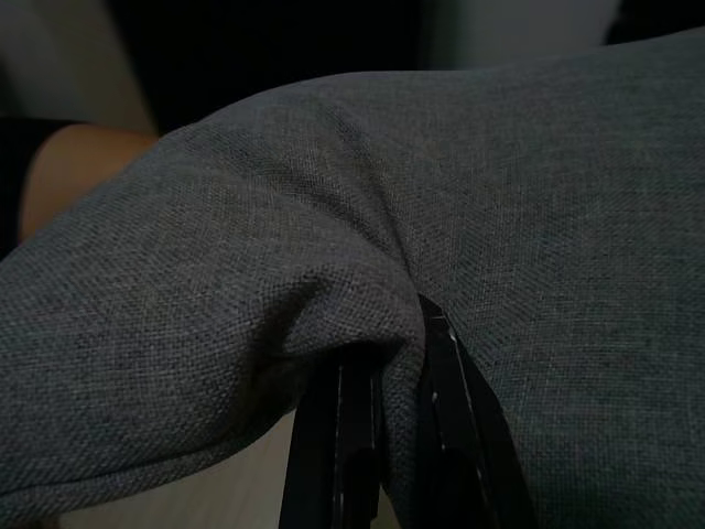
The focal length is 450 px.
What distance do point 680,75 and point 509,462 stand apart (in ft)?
0.418

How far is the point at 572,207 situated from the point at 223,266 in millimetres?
84

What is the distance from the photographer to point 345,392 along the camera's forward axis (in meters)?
0.072

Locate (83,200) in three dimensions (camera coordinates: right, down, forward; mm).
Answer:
(-57, -13, 95)

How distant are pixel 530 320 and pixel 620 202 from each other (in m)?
0.039

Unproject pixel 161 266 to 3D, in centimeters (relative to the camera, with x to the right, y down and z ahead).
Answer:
(-3.2, 0.1, 7.5)

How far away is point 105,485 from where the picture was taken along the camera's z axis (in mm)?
65

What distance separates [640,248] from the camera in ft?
0.330

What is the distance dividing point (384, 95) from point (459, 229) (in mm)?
52

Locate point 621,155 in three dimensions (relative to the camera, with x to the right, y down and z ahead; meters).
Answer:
(0.068, -0.027, 0.115)

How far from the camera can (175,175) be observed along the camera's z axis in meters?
0.098

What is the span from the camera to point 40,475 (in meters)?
0.063

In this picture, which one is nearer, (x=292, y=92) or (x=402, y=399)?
(x=402, y=399)

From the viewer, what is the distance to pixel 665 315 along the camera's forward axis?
0.091 meters

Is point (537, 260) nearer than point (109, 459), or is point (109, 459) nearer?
point (109, 459)

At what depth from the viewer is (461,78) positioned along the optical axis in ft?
0.490

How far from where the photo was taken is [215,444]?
0.071 meters

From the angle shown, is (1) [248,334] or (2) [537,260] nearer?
(1) [248,334]

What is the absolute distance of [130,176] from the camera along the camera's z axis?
10.0 cm

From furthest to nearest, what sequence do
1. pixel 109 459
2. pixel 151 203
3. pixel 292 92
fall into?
pixel 292 92 > pixel 151 203 > pixel 109 459

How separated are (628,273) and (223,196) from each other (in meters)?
0.088

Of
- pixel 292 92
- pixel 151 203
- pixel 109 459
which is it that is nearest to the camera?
pixel 109 459

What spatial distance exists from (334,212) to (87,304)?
55 millimetres
